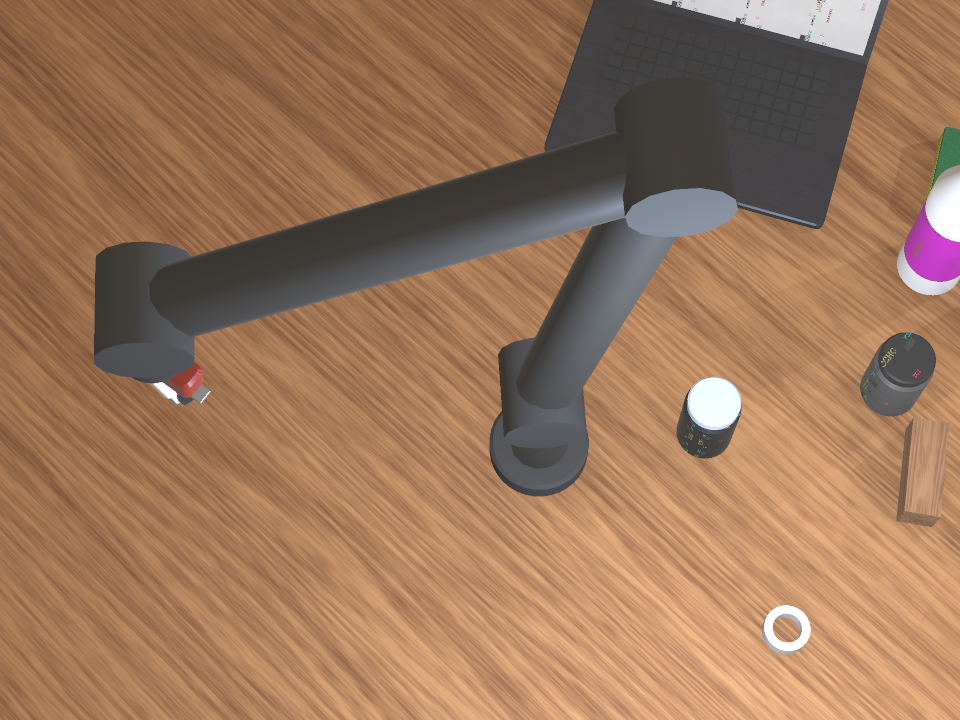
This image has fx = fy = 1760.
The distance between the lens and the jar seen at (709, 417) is 1.9 metres.
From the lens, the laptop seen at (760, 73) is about 2.1 metres away.
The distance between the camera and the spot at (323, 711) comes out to 1.9 metres.
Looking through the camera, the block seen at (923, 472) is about 1.9 metres away.
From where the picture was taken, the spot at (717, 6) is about 2.2 metres away.
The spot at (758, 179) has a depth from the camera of 2.1 metres.
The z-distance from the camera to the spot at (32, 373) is 2.0 metres.
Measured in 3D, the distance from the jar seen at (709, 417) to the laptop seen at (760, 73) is 0.5 metres.
